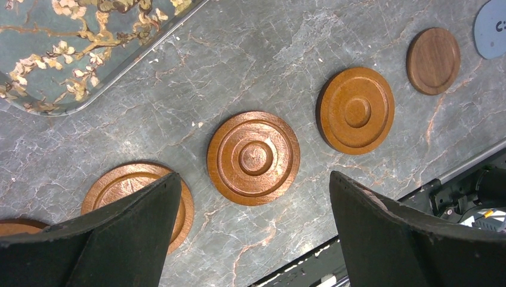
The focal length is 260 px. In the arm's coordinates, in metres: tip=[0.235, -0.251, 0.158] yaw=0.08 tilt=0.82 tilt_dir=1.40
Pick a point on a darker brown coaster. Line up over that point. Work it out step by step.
Darker brown coaster: pixel (253, 152)
Where the gripper would land: (222, 150)
Error right in the image ≈ 0.037 m
Error up in the image ≈ -0.004 m
Image right, in the arm's axes = (cos(yaw), sin(yaw)) = (cos(0.08), sin(0.08)) = (0.997, 0.080)
Image up, in the arm's axes = (-sin(yaw), cos(yaw)) = (-0.080, 0.997)
Move = error right × image right + error up × image up = 0.037 × (0.997, 0.080) + (-0.004) × (-0.080, 0.997) = (0.037, -0.001) m
New position = tip + move = (0.235, -0.251) + (0.037, -0.001) = (0.272, -0.252) m
Length of the move = √(0.037² + (-0.001)²) = 0.037 m
Lined up to begin with (within 0.02 m)? 0.037 ≥ 0.02, so no
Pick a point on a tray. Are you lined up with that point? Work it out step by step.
Tray: pixel (74, 42)
Where the gripper would land: (222, 150)
Error right in the image ≈ -0.135 m
Error up in the image ≈ 0.106 m
Image right, in the arm's axes = (cos(yaw), sin(yaw)) = (cos(0.08), sin(0.08)) = (0.997, 0.080)
Image up, in the arm's axes = (-sin(yaw), cos(yaw)) = (-0.080, 0.997)
Move = error right × image right + error up × image up = -0.135 × (0.997, 0.080) + 0.106 × (-0.080, 0.997) = (-0.143, 0.095) m
New position = tip + move = (0.235, -0.251) + (-0.143, 0.095) = (0.092, -0.156) m
Length of the move = √((-0.143)² + 0.095²) = 0.172 m
Lined up (within 0.02 m)? 0.172 ≥ 0.02, so no
